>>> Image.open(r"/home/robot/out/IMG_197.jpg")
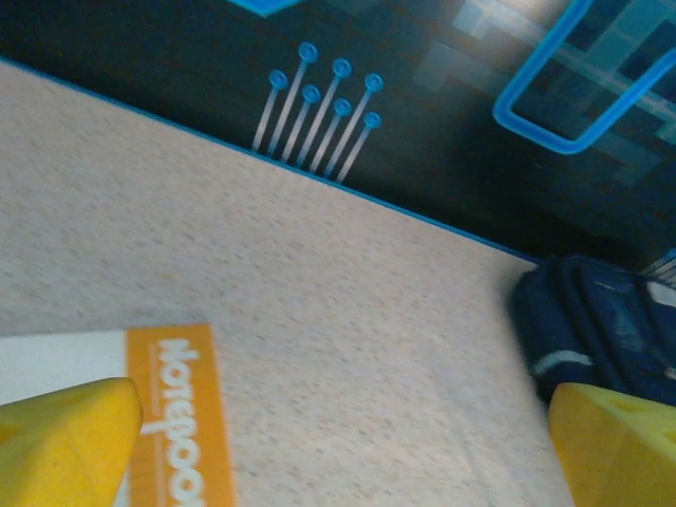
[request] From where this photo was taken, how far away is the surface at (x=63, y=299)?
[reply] 29.1 cm.
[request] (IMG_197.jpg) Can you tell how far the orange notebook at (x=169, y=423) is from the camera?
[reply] 26.8 cm.
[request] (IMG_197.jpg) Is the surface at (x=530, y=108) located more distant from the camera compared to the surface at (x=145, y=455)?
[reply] Yes.
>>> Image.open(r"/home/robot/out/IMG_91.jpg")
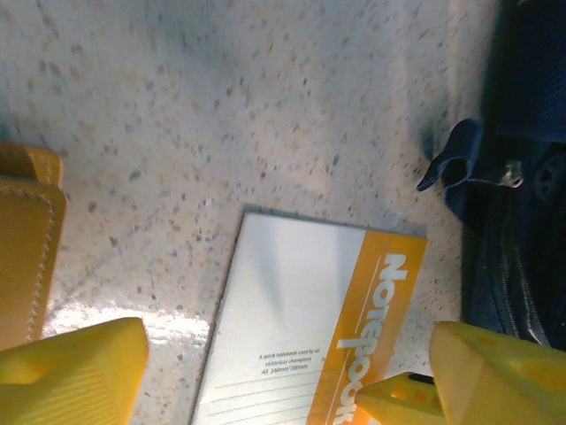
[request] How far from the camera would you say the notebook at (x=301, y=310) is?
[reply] 18.7 cm.
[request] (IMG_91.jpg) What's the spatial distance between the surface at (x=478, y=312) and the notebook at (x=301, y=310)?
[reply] 14.6 cm.
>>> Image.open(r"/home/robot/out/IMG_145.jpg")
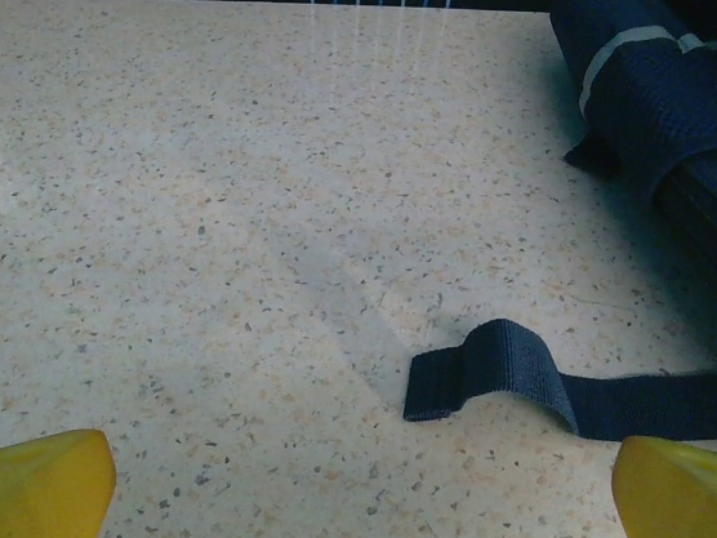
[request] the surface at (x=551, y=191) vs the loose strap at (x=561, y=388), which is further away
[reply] The surface at (x=551, y=191).
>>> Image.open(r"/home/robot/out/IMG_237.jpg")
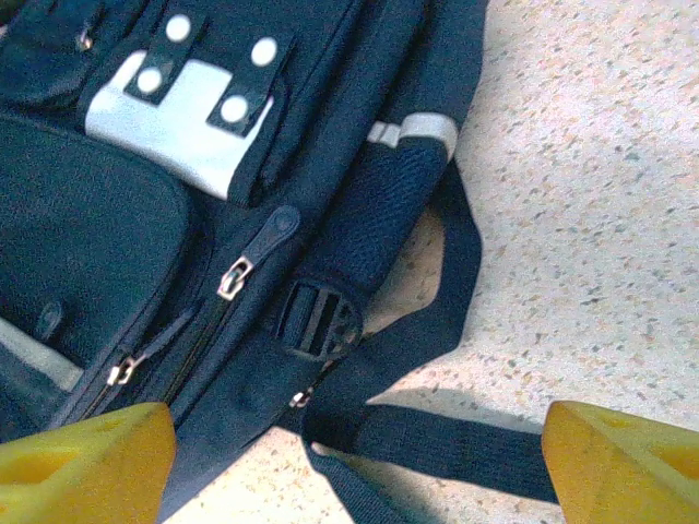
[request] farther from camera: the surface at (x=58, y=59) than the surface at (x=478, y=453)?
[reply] Yes.
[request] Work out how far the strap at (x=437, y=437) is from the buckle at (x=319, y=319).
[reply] 6.8 cm.
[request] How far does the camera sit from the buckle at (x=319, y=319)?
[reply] 17.7 cm.
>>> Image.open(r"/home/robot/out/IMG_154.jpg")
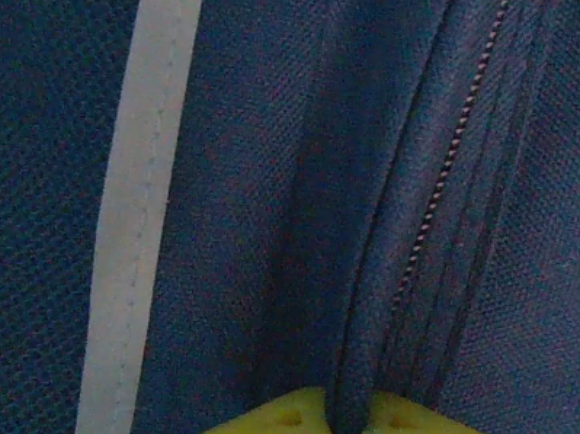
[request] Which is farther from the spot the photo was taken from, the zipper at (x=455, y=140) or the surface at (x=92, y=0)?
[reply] The surface at (x=92, y=0).
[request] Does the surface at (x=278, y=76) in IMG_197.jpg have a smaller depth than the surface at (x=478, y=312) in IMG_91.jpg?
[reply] No.
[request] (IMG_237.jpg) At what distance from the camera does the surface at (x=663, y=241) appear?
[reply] 17.5 cm.
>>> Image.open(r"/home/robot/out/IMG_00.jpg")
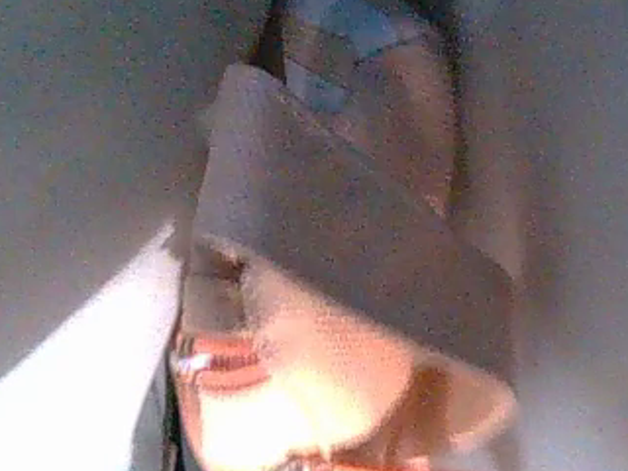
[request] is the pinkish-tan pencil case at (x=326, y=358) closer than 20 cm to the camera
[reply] Yes.
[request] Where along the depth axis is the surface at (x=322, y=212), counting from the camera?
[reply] 10.1 cm.
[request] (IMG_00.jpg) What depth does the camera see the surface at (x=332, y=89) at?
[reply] 12.8 cm.
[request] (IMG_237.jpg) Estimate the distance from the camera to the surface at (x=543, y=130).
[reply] 21.1 cm.
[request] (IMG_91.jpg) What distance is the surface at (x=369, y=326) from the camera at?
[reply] 22.2 cm.
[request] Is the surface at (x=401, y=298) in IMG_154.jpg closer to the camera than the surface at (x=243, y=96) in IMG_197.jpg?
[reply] Yes.
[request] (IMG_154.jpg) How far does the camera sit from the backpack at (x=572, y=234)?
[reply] 9.7 cm.
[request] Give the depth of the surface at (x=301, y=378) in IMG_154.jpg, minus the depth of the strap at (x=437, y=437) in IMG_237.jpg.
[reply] -7.4 cm.
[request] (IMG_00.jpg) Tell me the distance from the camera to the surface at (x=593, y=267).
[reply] 11.4 cm.
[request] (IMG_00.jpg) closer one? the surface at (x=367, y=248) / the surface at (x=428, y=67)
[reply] The surface at (x=367, y=248).
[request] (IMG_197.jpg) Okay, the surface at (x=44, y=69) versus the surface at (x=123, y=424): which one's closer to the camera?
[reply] The surface at (x=123, y=424).
